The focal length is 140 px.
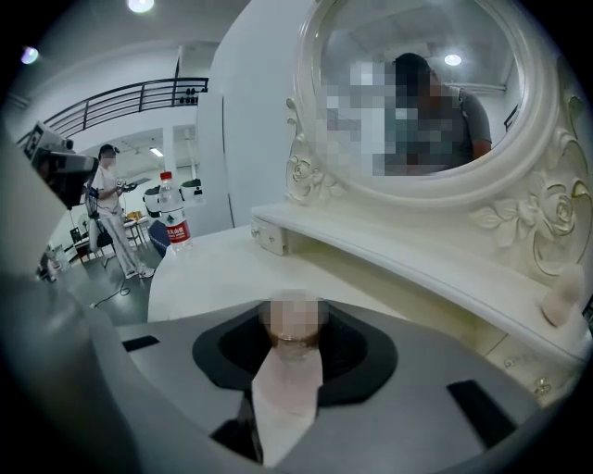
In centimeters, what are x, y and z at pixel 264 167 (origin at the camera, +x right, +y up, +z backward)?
(-14.0, 29.0, -56.9)

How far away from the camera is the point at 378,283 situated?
0.221 meters

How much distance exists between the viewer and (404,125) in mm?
179

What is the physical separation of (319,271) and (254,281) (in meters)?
0.126

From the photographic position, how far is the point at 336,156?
27.0 cm

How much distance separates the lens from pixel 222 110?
105.1 centimetres

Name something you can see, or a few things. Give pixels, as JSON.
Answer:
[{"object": "mirror", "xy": [435, 93]}]

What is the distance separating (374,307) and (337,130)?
36.4 cm

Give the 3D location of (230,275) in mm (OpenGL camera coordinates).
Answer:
(-137, -86, -267)

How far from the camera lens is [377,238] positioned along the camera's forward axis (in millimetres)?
195

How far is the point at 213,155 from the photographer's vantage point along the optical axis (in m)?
1.176

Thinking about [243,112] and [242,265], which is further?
[243,112]

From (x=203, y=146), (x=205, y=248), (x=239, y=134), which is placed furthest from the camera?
(x=203, y=146)

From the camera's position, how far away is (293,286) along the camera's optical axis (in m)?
0.235

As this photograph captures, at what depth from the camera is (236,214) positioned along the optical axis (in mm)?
1282

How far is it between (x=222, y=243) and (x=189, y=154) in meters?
4.149

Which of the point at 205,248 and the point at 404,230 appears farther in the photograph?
the point at 205,248

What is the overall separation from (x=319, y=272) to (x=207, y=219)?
1.472 m
